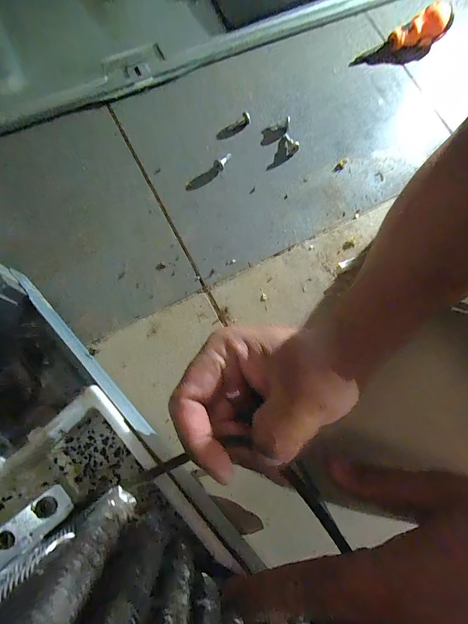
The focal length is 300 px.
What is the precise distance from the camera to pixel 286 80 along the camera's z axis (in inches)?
13.63

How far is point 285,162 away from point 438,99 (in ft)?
0.983

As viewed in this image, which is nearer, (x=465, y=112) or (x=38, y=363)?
(x=38, y=363)

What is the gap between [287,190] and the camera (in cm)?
30.7

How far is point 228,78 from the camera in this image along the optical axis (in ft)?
1.116

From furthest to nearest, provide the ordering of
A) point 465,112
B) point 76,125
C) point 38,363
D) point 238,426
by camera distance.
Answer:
point 465,112 → point 76,125 → point 38,363 → point 238,426

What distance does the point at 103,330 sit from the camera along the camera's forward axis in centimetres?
25.3

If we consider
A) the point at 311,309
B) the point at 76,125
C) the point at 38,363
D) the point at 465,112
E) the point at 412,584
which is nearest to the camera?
the point at 412,584

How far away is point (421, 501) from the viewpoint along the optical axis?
148mm

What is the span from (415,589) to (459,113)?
0.565m

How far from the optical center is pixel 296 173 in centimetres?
31.3

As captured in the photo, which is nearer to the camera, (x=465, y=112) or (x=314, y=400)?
(x=314, y=400)

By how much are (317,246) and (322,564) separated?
0.243 meters

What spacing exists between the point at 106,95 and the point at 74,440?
333 millimetres

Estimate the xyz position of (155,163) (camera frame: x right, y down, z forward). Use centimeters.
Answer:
(-7.9, -14.1, 30.2)

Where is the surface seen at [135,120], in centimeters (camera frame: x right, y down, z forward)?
(-10.3, -19.1, 32.0)

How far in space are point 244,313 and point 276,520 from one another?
0.557 feet

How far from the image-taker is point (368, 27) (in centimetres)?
37.4

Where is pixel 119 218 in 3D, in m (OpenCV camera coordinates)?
(-0.110, -0.084, 0.283)

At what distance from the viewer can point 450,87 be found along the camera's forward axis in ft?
1.479

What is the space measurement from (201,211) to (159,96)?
138mm

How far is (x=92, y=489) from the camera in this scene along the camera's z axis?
7.59 inches

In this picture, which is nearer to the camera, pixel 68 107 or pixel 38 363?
pixel 38 363
